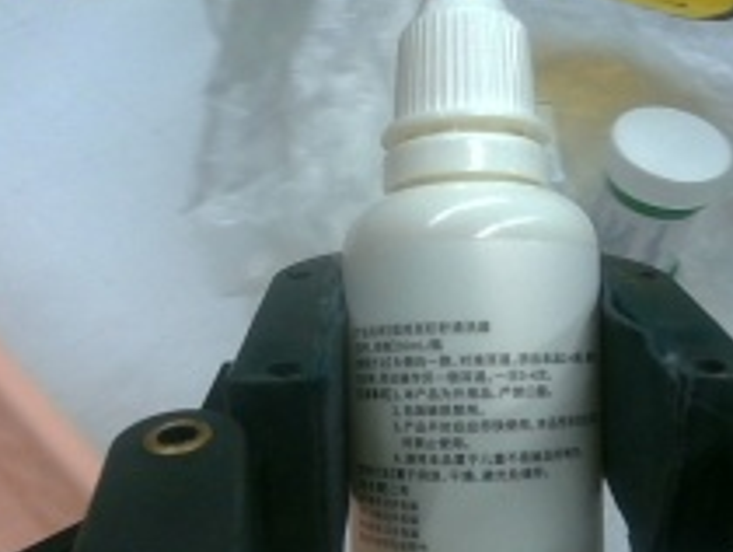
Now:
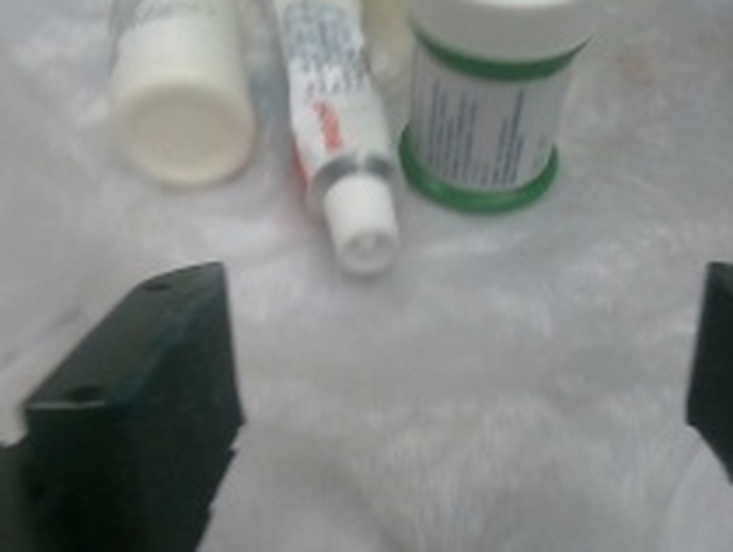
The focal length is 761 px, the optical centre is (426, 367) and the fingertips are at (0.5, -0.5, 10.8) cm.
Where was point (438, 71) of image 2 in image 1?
[616, 205]
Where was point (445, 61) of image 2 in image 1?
[621, 200]
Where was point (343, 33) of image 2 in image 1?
[551, 170]
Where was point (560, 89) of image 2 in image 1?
[688, 224]
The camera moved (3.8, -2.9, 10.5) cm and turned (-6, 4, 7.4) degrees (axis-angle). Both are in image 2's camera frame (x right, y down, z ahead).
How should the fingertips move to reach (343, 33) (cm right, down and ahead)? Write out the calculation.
Match in image 1: (551, 170)
Lens distortion: small
With the camera's turn undone = (551, 170) rotated by (6, -4, -7.4) degrees = (468, 73)
Disparity in x = 468 - 343 = 125 px
Pixels from centre = 468 - 426 = 42 px
Depth = (focal length * move right - pixels from centre * move ahead) / disparity = (761 * 3.8 - 42 * 10.5) / 125 = (2891.8 - 441) / 125 = 2450.8 / 125 = 19.6 cm
Right of the camera = (x - centre x) * depth / focal length = (343 - 426) * 19.6 / 761 = -2.1 cm
Down from the camera = (y - centre y) * depth / focal length = (33 - 367) * 19.6 / 761 = -8.6 cm
Offset = (right, down, depth) - fingertips = (-2.1, -8.6, 19.6) - (0.5, -0.5, 10.8) = (-2.6, -8.1, 8.8) cm
Between the fingers? no
